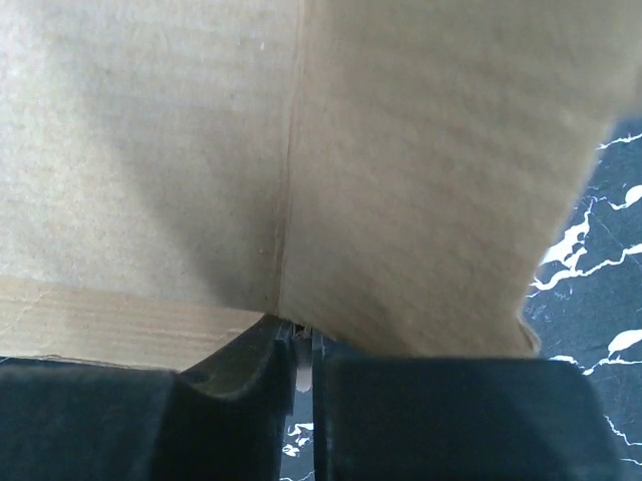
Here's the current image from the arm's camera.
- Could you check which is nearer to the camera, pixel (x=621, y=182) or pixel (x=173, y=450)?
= pixel (x=173, y=450)
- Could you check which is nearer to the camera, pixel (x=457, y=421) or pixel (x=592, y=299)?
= pixel (x=457, y=421)
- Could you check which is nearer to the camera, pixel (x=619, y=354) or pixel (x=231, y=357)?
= pixel (x=231, y=357)
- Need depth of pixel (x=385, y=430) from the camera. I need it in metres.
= 0.035
